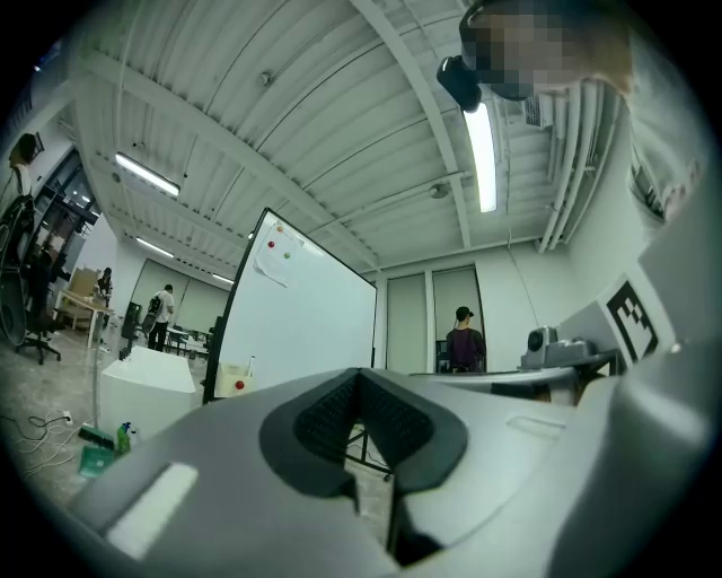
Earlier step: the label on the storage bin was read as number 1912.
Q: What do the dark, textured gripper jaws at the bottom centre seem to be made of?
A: They seem to be made of rubber or a soft plastic.
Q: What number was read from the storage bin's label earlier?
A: 1912
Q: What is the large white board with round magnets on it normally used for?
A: It is normally used for writing and drawing with erasable markers.
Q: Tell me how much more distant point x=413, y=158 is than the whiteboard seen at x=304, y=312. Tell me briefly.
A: Close to 0.55m.
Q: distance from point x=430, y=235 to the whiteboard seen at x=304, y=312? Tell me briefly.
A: Roughly 2.31m.
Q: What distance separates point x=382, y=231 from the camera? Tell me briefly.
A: Point x=382, y=231 sits about 2.51m away.
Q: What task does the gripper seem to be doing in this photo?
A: Unclear; its jaws look empty
